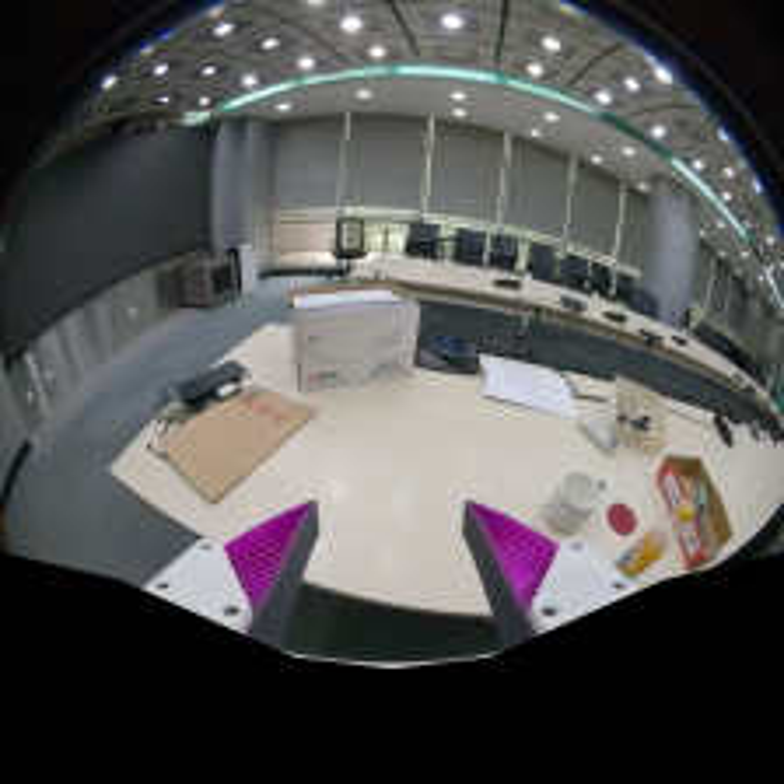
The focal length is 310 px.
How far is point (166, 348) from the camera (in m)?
2.546
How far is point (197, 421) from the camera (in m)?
0.642
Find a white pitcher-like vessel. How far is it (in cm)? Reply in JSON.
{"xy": [635, 418], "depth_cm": 65.1}
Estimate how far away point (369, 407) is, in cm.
76.2
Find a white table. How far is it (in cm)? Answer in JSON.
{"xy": [404, 456], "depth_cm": 62.8}
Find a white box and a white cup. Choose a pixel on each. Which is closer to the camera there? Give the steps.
White box: at (355, 337), depth ≈ 74.7 cm
White cup: at (572, 505), depth ≈ 43.5 cm
Compare the depths: 43.5 < 74.7
Closer to the camera: white cup
